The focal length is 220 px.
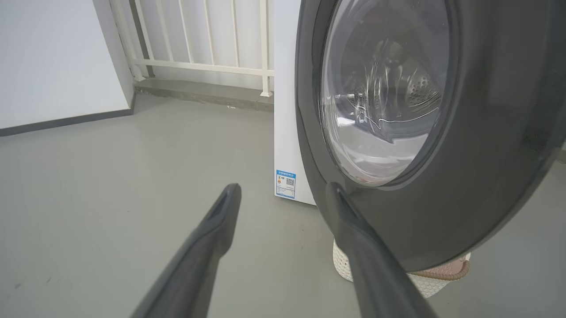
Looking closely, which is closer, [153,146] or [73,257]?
[73,257]

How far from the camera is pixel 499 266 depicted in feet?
2.031

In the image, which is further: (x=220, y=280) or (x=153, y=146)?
(x=153, y=146)

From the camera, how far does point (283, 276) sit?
58.9 cm

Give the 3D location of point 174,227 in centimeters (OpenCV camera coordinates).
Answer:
(-36.8, 19.9, 71.9)

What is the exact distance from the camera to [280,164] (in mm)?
739

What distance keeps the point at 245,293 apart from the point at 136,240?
398mm

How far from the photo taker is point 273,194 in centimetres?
86.8

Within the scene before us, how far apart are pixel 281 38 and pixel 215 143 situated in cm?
79.7

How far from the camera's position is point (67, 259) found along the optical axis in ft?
1.971

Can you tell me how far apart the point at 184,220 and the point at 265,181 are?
0.352 metres

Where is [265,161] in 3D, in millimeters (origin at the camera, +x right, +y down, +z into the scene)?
(-88, -33, 1063)

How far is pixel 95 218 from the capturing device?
2.407ft

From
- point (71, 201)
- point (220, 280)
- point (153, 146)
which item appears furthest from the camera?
point (153, 146)

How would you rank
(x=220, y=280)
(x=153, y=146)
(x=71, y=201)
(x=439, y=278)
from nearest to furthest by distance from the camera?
(x=439, y=278), (x=220, y=280), (x=71, y=201), (x=153, y=146)

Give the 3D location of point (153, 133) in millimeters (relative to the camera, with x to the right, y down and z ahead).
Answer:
(-791, -216, 1291)

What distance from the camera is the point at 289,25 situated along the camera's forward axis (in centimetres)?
50.0

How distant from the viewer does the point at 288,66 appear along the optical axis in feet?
1.789

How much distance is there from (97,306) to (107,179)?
1.916ft

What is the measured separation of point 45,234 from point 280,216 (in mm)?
786

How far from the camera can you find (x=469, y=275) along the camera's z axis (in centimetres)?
59.3

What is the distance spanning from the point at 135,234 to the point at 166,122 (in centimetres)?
93.6

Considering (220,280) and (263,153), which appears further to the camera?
(263,153)
